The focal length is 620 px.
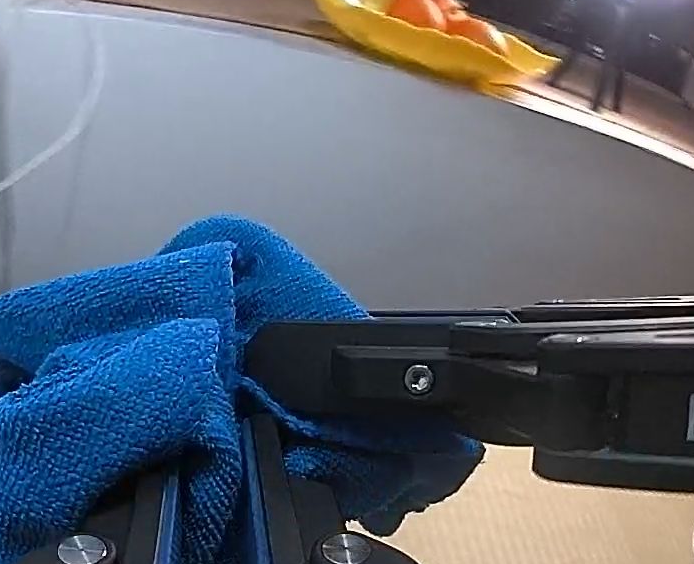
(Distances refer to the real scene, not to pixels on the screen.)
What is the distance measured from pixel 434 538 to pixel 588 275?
1.729 ft

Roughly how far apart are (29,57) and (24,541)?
54.6cm

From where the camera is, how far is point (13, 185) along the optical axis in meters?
0.565

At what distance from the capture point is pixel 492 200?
69.7cm

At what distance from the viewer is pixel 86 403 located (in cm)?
9.4

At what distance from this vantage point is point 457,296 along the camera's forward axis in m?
0.764

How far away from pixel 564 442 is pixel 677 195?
0.815 metres

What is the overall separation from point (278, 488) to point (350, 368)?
1.07 inches

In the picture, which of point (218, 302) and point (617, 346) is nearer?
point (617, 346)

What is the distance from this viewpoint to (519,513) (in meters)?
0.416

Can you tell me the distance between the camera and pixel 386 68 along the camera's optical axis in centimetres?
58.7

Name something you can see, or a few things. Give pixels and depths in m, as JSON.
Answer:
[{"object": "blue cloth", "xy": [106, 398], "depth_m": 0.095}]

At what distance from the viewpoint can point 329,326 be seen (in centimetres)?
12.1

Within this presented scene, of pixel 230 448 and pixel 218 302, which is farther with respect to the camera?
pixel 218 302

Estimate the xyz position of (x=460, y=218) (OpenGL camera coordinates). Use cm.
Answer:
(13.2, 7.2, -70.1)

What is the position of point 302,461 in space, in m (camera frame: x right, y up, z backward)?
(-0.008, -0.037, -0.122)

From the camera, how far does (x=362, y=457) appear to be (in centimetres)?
12.5

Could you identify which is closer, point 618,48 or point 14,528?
point 14,528
